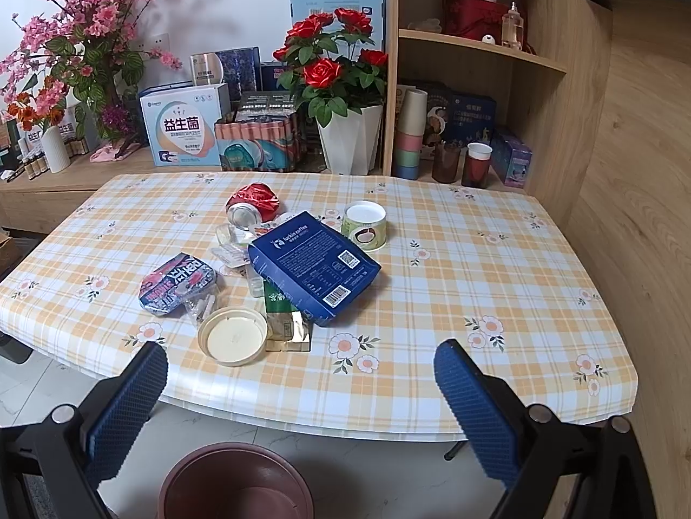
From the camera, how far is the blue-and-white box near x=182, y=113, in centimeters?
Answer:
About 85.8 centimeters
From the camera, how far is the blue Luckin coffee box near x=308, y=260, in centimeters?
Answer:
About 45.2 centimeters
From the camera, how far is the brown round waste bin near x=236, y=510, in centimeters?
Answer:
About 58.6 centimeters
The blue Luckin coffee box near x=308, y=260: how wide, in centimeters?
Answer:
About 14.9 centimeters
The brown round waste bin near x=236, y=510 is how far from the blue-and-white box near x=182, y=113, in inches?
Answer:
About 41.1 inches
